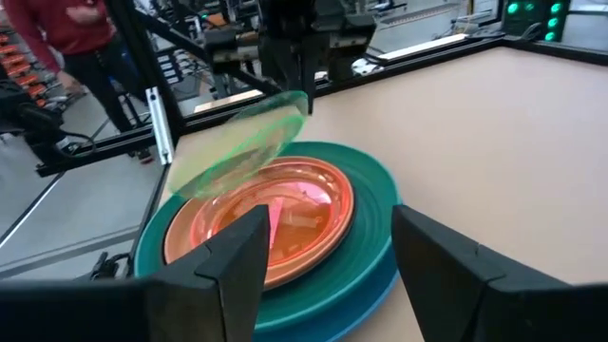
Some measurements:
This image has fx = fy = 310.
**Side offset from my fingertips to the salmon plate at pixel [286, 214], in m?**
About 0.030 m left.

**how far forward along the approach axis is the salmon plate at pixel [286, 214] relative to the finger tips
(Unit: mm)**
Around 176 mm to go.

